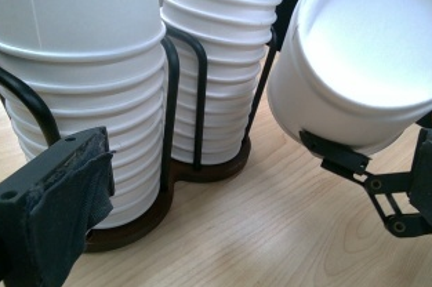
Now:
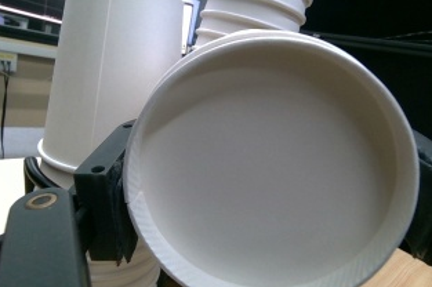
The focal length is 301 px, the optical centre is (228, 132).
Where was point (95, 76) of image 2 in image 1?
out of view
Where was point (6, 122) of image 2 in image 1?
hidden
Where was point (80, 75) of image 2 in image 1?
out of view
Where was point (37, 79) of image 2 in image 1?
out of view
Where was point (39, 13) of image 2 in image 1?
out of view
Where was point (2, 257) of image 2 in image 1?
on the gripper
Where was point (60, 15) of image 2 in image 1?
out of view
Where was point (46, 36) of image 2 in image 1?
out of view
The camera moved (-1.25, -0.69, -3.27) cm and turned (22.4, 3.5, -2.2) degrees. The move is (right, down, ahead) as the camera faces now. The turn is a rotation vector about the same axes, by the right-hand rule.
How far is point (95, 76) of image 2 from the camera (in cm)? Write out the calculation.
Same point in image 1: out of view, so can't triangulate
Depth by eye ~ 15.3 cm
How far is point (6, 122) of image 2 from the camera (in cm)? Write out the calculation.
Same point in image 1: hidden, so can't triangulate
Depth by eye ~ 134.5 cm
